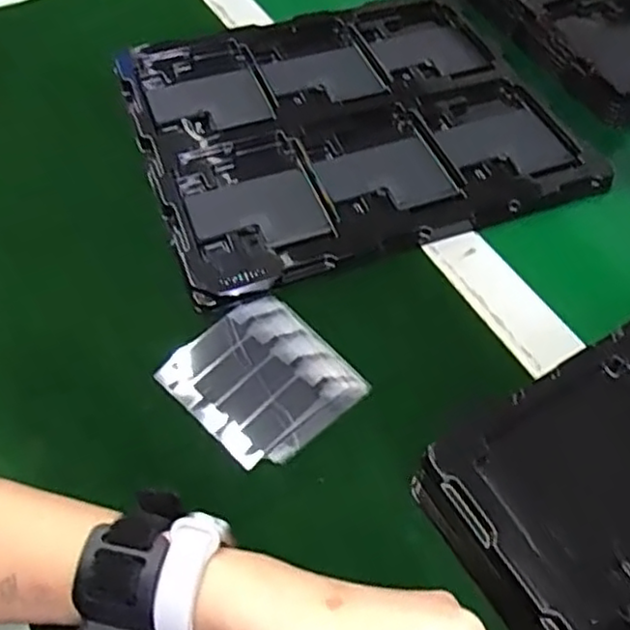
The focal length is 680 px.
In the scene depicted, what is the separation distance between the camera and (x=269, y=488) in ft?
1.26

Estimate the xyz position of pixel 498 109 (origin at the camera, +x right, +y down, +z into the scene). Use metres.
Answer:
(0.153, -0.172, 0.557)

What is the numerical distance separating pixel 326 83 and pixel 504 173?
173mm

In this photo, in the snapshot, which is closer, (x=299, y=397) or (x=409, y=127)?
(x=299, y=397)

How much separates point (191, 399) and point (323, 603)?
0.16 meters

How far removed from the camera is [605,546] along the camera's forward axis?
1.057 feet

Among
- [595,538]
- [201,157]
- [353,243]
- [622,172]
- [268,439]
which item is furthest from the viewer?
[622,172]

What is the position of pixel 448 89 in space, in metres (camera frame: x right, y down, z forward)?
(0.114, -0.191, 0.564)

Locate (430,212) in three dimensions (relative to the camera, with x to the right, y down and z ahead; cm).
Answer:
(8.3, -7.4, 48.5)

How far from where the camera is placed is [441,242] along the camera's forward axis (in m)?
0.47

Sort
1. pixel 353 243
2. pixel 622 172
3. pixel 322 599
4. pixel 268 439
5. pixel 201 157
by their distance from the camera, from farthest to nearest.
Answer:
pixel 622 172, pixel 201 157, pixel 353 243, pixel 268 439, pixel 322 599

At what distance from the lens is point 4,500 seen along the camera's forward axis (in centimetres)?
34.1

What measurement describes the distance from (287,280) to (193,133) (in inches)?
6.48

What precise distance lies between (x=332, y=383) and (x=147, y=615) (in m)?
0.17

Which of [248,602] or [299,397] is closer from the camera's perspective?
[248,602]

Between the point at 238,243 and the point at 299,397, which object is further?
the point at 238,243

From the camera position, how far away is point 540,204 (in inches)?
19.54

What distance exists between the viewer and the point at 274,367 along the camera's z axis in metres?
0.42

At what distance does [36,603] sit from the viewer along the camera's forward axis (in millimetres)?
314

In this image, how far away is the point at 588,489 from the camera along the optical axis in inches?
13.37

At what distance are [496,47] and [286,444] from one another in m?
0.41

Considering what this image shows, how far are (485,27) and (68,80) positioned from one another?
38.0 centimetres

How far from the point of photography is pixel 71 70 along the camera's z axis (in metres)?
0.61
